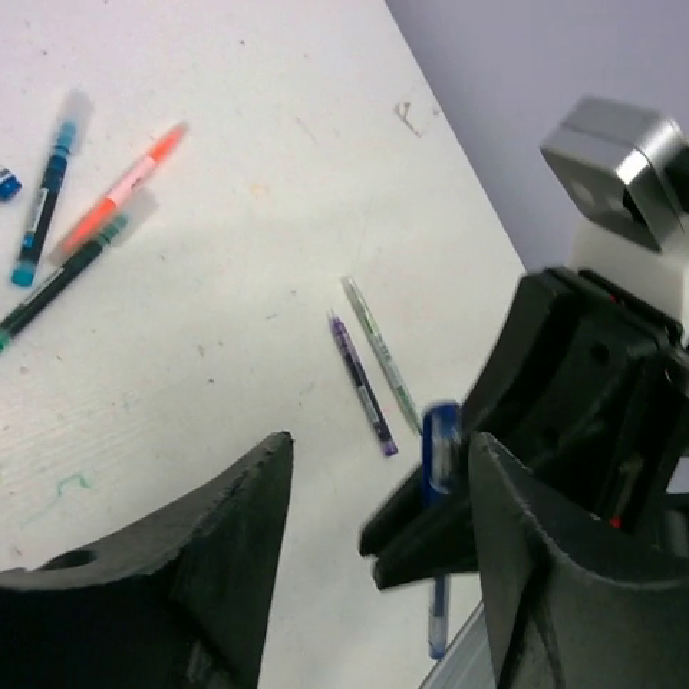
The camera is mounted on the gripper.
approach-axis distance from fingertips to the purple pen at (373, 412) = 0.171 meters
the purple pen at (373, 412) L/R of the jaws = left
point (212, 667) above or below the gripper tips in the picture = below
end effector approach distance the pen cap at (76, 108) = 0.269 meters
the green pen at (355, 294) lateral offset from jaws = left by 0.043 meters
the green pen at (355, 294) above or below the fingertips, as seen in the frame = above
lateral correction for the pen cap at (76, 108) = left
